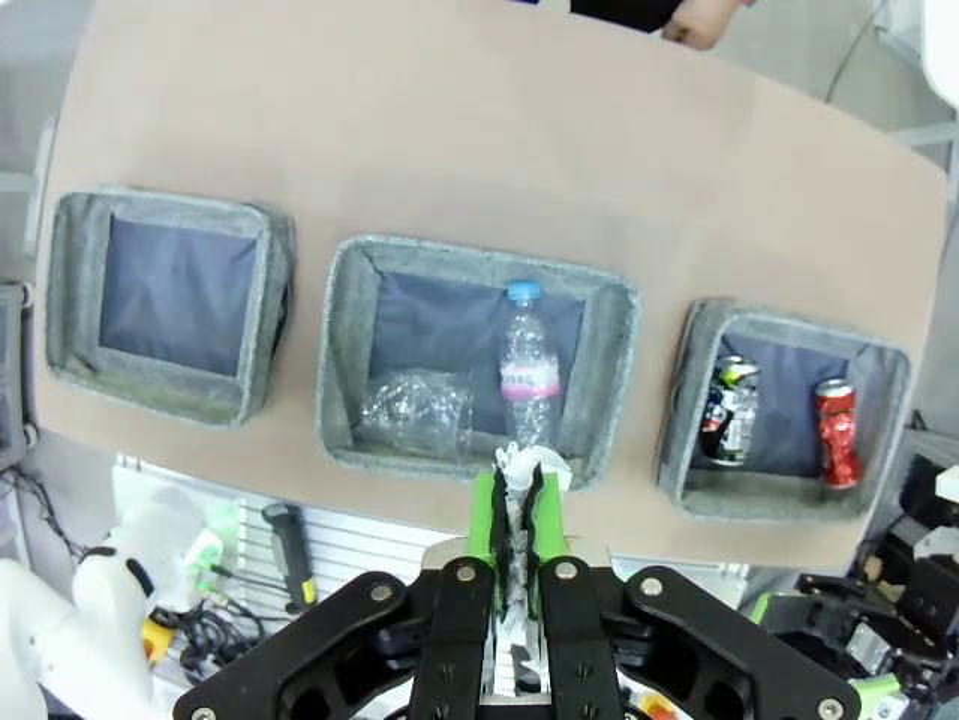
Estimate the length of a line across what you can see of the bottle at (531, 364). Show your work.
True span ~ 5.4 cm
Opposite edges: (501, 364), (556, 364)
Span in pixels = 556 - 501 = 55 px
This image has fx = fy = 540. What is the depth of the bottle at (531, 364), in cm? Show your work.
Distance = focal length * true span / span in pixels = 540 * 5.4 / 55 = 53.0 cm
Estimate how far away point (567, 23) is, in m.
0.50
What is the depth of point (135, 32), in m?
0.48
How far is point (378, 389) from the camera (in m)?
0.57
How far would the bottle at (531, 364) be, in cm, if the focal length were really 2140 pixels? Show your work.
Distance = focal length * true span / span in pixels = 2140 * 5.4 / 55 = 210.1 cm
